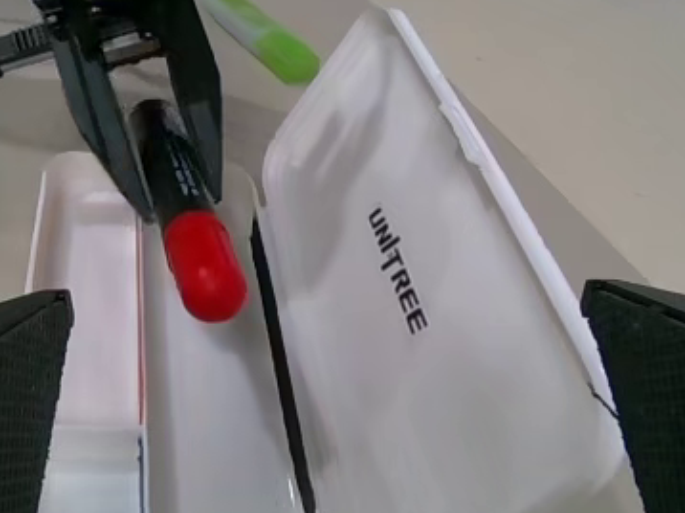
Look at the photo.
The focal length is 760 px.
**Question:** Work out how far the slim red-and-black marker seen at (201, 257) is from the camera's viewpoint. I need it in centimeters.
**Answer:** 21.1 centimeters

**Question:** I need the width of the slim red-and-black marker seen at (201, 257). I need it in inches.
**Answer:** 0.7 inches

